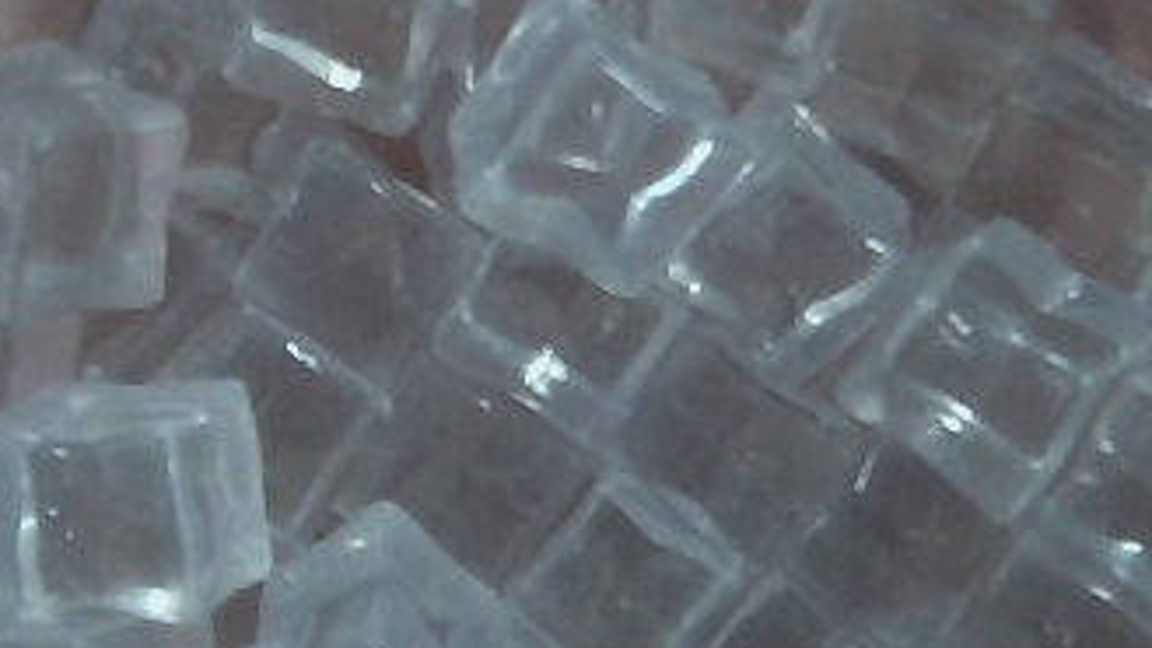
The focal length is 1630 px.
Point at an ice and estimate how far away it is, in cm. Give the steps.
Pixel: (120, 488)
Edge pixels: (117, 385), (124, 609)
Size in the image = sqrt((124 - 117)^2 + (609 - 385)^2) = 224 px
Physical size ≈ 2.2 cm
Depth = focal length * physical size / size in the image = 1630 * 2.2 / 224 = 16.0 cm
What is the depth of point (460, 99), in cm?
17.7
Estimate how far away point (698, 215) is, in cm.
17.7
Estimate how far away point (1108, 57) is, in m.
0.18
